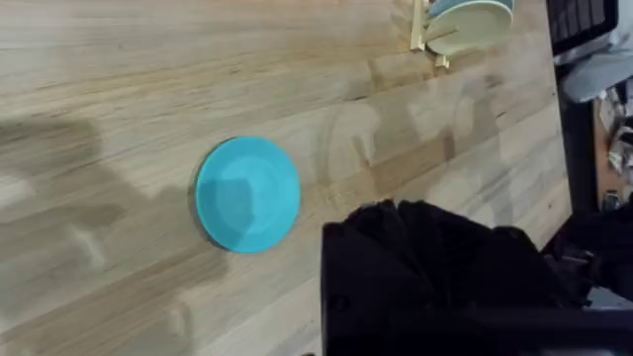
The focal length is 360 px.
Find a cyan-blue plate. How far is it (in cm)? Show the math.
Location: (247, 181)
Edge pixels: (247, 136), (247, 251)
Apparent span = 251 - 136 = 115 px
Real span ≈ 11.4 cm
Distance from the camera = focal length * real span / apparent span = 360 * 11.4 / 115 = 35.7 cm
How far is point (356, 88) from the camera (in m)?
0.468
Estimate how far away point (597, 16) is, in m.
1.352
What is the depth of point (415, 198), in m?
0.543
